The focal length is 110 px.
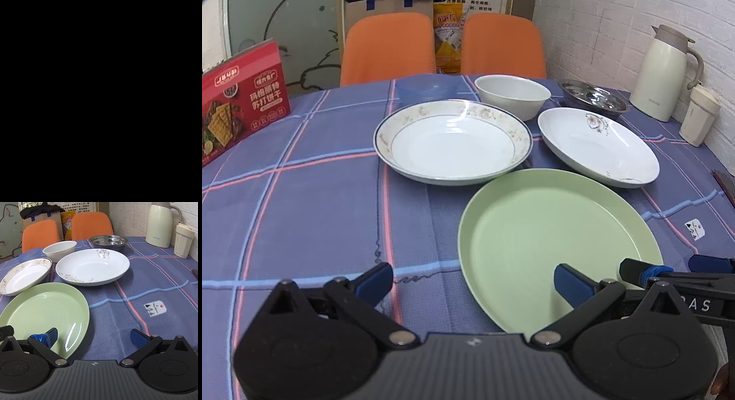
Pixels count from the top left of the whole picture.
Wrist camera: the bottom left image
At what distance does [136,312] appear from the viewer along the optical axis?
7.10 inches

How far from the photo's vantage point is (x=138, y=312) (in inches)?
7.09

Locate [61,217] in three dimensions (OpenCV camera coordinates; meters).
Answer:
(-0.397, -0.911, 0.944)

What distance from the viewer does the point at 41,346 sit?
0.221 feet

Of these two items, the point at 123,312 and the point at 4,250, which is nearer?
the point at 123,312

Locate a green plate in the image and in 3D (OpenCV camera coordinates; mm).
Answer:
[40, 308], at (-109, 14, 193)

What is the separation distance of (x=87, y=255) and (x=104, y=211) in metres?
1.209

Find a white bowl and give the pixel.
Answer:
(59,250)

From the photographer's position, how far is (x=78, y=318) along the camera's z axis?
0.173 meters

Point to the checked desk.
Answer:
(149, 287)

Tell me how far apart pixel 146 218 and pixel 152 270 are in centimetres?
56.7

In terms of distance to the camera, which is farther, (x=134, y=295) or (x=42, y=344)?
(x=134, y=295)

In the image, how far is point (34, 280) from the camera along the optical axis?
264mm

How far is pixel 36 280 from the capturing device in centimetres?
21.4

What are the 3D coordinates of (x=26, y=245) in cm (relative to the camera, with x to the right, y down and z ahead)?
(-60.4, -46.7, 72.8)

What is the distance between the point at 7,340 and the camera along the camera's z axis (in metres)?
0.063

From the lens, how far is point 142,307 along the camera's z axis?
7.32 inches

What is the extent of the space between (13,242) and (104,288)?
1.576 metres

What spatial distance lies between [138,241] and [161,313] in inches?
16.93

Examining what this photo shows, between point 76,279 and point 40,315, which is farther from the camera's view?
point 76,279

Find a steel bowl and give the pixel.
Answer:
[109,242]
